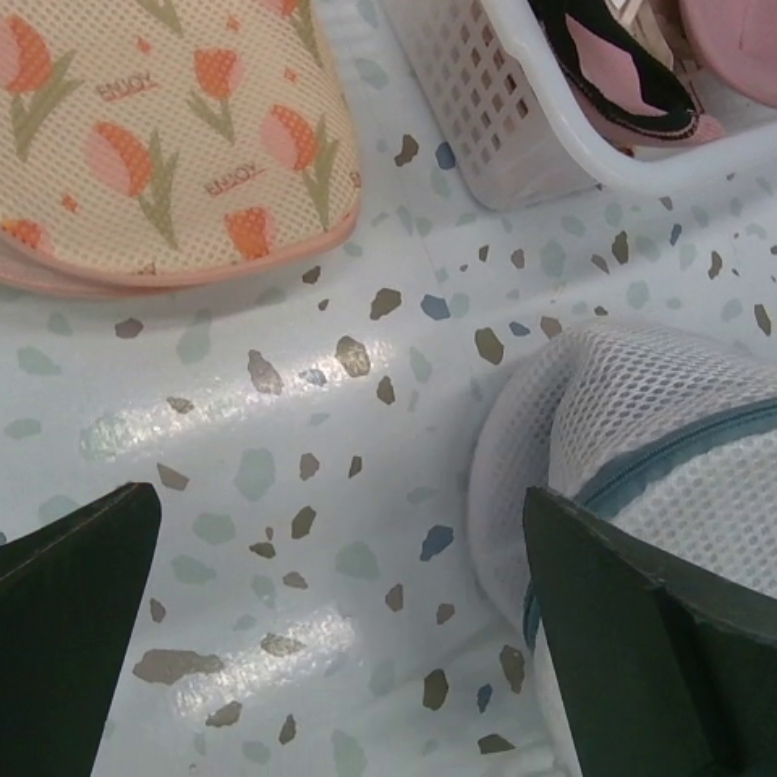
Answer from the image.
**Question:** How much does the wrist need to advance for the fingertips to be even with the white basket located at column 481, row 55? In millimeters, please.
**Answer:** 184 mm

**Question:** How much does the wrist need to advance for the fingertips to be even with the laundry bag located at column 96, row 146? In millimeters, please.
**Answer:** 131 mm

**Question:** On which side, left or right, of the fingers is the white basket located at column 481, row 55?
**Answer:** right

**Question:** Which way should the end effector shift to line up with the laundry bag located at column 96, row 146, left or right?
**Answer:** left

